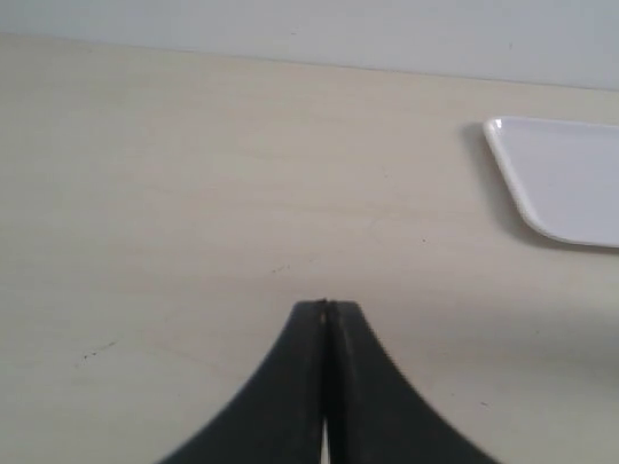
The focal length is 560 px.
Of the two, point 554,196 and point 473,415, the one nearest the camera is point 473,415.
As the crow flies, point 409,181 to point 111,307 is 276 millimeters.
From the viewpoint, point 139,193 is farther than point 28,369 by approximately 137 millimeters.
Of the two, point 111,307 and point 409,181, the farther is point 409,181.
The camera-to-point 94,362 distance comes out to 347 millimeters.
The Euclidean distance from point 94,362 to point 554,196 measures 397 millimeters.
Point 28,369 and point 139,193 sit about 178 millimeters from each other.
